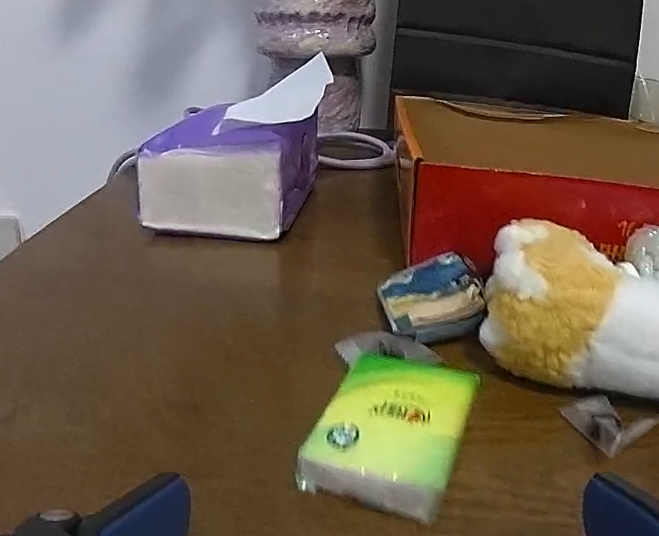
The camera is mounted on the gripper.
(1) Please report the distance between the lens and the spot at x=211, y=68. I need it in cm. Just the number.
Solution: 76.8
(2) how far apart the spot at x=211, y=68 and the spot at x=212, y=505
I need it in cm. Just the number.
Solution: 67.4
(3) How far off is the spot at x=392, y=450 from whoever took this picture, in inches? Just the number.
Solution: 7.6
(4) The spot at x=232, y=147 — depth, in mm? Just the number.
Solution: 380
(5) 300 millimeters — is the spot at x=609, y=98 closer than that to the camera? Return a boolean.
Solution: False
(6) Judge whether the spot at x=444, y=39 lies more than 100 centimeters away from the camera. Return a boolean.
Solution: False
